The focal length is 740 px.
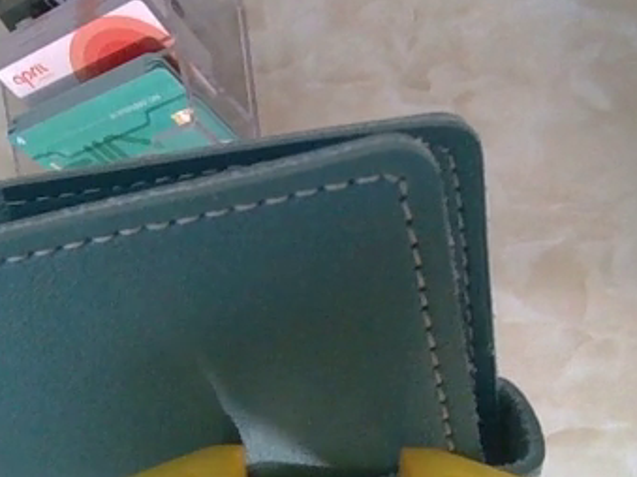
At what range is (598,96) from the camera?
0.260 m

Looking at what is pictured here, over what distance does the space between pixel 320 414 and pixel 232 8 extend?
0.956ft

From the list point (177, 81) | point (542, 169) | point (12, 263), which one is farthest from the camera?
point (177, 81)

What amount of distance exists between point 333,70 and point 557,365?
6.01 inches

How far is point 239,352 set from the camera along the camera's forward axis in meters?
0.081

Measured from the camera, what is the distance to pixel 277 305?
0.255 ft

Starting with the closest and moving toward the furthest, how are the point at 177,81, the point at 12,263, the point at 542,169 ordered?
the point at 12,263 < the point at 542,169 < the point at 177,81

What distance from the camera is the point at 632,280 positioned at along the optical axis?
0.804 ft

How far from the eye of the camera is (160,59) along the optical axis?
295 millimetres

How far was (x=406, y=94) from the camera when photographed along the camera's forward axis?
0.298 metres

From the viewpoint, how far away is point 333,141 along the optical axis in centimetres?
8.1

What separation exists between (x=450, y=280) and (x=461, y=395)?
1.6 cm

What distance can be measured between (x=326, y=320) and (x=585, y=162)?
20.6 centimetres

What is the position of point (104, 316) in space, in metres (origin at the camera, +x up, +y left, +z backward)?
(-0.008, 0.022, -0.077)

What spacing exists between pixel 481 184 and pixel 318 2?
0.262m

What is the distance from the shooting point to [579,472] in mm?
244

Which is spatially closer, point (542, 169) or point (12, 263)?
point (12, 263)

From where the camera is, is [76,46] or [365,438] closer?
[365,438]

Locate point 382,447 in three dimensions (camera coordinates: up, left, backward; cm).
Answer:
(-2.5, -0.8, -8.9)

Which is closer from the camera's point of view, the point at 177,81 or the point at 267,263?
the point at 267,263

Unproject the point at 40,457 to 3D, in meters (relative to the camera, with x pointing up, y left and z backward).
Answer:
(-0.026, 0.033, -0.088)

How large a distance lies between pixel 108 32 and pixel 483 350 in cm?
25.4

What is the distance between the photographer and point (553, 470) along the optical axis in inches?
9.75
